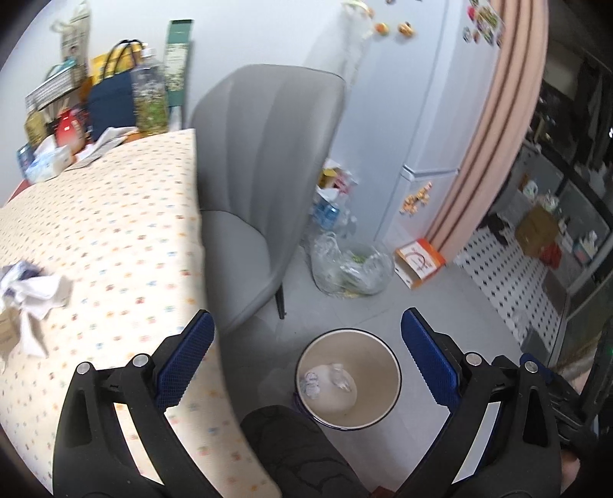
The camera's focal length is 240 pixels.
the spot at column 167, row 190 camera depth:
11.5 in
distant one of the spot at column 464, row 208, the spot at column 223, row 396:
the spot at column 464, row 208
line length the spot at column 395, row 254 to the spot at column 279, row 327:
27.7 in
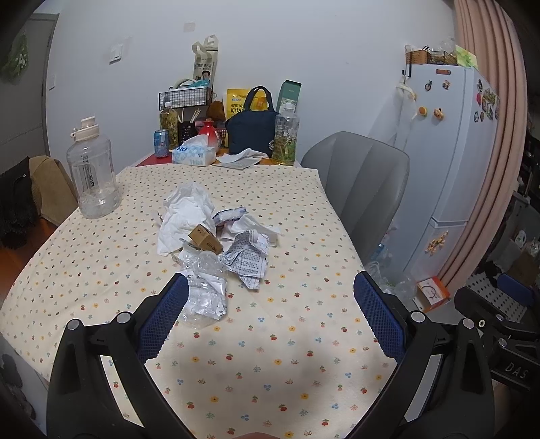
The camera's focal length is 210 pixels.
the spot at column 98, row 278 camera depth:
9.1 in
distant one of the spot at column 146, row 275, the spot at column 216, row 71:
the spot at column 216, row 71
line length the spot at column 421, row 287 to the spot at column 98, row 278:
60.9 in
